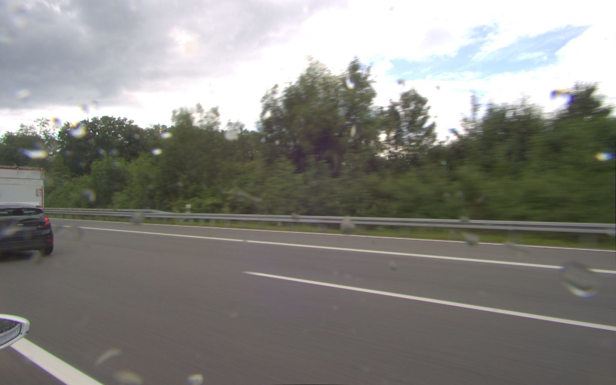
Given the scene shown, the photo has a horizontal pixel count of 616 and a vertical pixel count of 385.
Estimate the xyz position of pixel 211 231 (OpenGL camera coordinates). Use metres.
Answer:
(-4.65, -1.54, -15.10)

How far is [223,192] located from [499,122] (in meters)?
21.3

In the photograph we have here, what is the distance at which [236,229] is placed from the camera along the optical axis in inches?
654

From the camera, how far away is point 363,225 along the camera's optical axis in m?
16.5

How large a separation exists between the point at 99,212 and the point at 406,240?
26.7m

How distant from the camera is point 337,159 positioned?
93.9 feet

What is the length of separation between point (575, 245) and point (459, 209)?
4317mm

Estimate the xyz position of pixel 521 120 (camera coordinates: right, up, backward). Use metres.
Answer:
(16.01, 5.61, -23.71)

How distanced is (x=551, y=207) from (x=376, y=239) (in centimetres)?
782

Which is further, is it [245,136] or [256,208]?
[245,136]

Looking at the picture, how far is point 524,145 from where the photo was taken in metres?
23.0

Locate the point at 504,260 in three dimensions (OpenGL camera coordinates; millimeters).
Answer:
(4957, -1496, -7961)

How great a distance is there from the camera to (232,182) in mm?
23471

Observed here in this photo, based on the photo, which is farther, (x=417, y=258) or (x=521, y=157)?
(x=521, y=157)

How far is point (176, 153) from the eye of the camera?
1050 inches

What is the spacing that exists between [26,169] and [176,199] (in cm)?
971

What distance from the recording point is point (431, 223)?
12.9 m

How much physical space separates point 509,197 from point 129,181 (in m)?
30.3

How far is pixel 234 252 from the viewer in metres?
9.09

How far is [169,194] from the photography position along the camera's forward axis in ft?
87.8

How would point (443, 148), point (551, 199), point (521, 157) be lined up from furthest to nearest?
point (443, 148), point (521, 157), point (551, 199)

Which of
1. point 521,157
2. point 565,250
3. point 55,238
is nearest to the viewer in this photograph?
point 55,238

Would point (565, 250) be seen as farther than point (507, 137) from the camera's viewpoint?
No
